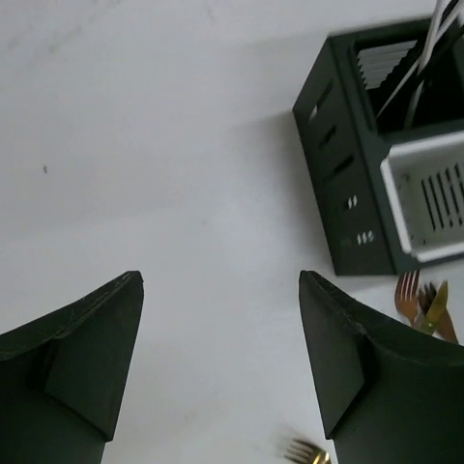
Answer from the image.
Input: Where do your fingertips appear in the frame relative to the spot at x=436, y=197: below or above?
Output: The fingertips appear below the spot at x=436, y=197 in the frame.
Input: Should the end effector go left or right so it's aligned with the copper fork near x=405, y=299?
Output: Easy: right.
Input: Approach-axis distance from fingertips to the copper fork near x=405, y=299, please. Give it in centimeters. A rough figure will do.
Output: Something like 11 centimeters.
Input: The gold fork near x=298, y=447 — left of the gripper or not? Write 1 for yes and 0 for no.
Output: 0
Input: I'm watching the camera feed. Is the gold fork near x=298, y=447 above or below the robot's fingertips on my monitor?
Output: The gold fork near x=298, y=447 appears below the robot's fingertips in the picture.
